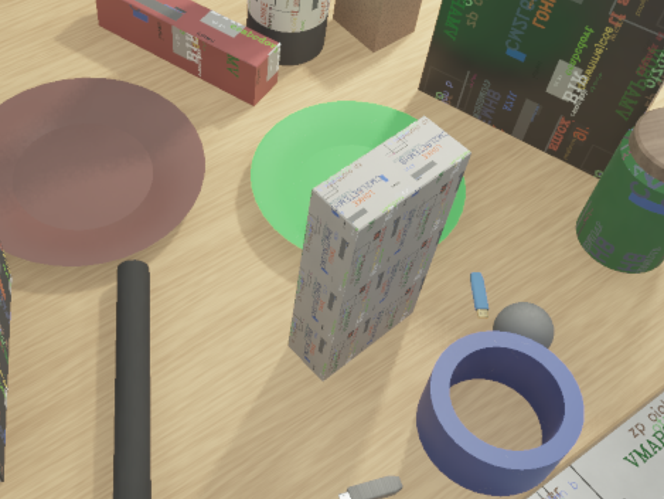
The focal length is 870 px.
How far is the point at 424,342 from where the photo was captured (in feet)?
2.19

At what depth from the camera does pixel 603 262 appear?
2.358 feet

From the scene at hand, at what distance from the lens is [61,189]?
2.317 ft

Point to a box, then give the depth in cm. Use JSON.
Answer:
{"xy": [187, 34], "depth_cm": 77.1}

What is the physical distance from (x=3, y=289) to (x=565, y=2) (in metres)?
0.47

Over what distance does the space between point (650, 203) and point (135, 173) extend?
0.40 m

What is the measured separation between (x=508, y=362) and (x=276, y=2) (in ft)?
1.21

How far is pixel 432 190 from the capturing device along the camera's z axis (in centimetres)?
53.0

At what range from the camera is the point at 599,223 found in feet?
2.30

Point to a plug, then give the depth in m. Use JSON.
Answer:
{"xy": [479, 295], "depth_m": 0.691}

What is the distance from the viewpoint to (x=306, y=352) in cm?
62.9

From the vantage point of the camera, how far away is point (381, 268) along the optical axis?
1.834 ft

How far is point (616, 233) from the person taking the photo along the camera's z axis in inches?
27.22

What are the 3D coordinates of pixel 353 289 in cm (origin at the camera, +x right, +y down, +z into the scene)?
(1.3, 2.5, 54.8)

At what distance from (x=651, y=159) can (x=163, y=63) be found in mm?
431

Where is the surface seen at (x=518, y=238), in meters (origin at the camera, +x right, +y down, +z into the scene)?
(0.151, -0.008, 0.735)

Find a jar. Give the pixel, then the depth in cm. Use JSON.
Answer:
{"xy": [653, 189], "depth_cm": 64.6}
